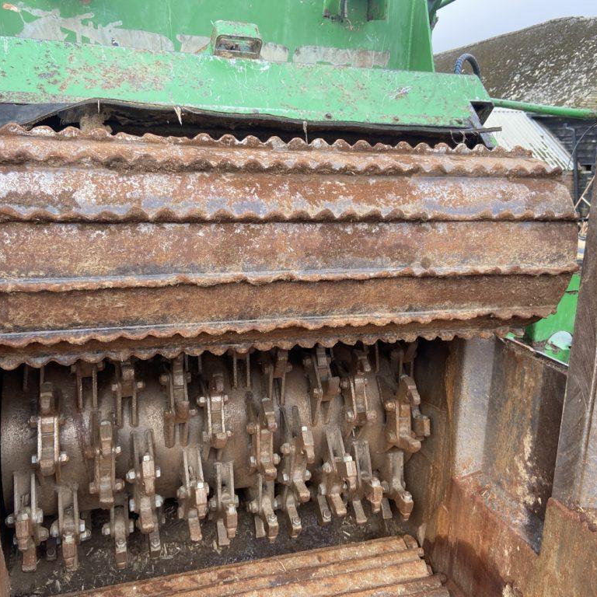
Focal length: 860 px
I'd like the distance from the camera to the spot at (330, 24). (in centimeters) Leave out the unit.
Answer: 308.2
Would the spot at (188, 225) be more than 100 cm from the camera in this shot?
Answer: yes
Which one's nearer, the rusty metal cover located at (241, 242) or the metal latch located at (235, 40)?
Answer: rusty metal cover
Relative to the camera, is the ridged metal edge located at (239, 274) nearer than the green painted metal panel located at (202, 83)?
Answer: yes
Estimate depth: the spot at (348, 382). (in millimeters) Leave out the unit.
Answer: 2483
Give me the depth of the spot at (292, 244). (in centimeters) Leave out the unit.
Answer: 189.5
